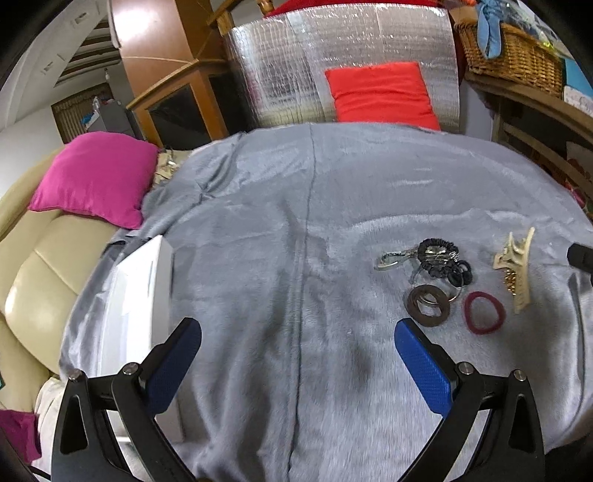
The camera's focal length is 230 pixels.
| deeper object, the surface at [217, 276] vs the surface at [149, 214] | The surface at [149, 214] |
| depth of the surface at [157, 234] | 0.482 metres |
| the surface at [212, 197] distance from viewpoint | 0.568 metres |
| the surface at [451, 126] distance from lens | 0.753 metres |
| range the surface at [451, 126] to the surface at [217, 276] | 1.143 metres |
